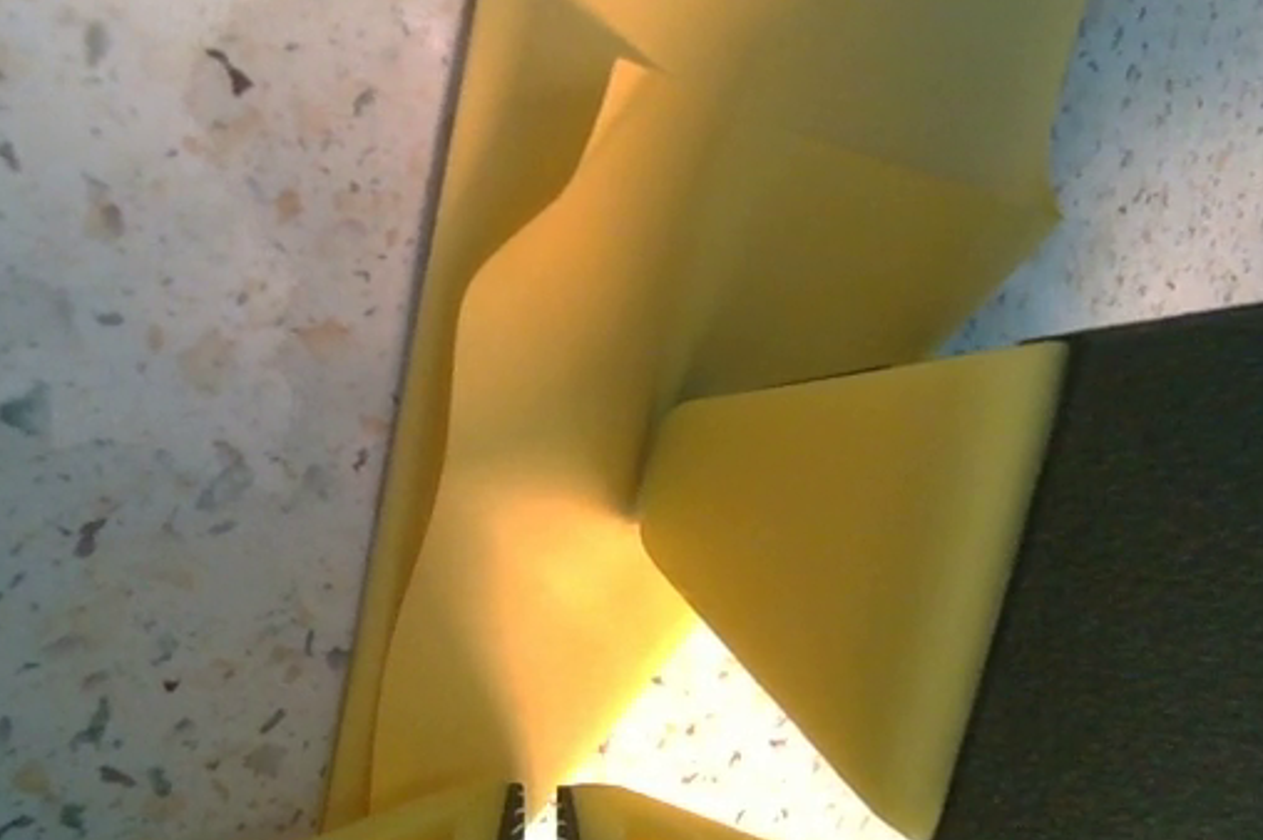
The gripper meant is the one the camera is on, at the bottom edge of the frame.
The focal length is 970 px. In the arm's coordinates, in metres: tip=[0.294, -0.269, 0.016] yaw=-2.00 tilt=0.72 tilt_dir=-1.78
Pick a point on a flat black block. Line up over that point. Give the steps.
Flat black block: pixel (1174, 625)
Going straight down, the gripper lands at: (507, 803)
Gap right in the picture ≈ 0.012 m
Gap up in the picture ≈ 0.035 m
Picture right, in the arm's axes = (cos(yaw), sin(yaw)) = (cos(-2.00), sin(-2.00)) = (-0.416, -0.909)
Picture up, in the arm's axes = (-sin(yaw), cos(yaw)) = (0.909, -0.416)
Move = gap right × picture right + gap up × picture up = 0.012 × (-0.416, -0.909) + 0.035 × (0.909, -0.416) = (0.027, -0.025) m
New position = tip + move = (0.294, -0.269) + (0.027, -0.025) = (0.321, -0.294) m
Length of the move = √(0.027² + (-0.025)²) = 0.037 m
Already lined up (within 0.02 m)? 0.037 ≥ 0.02, so no
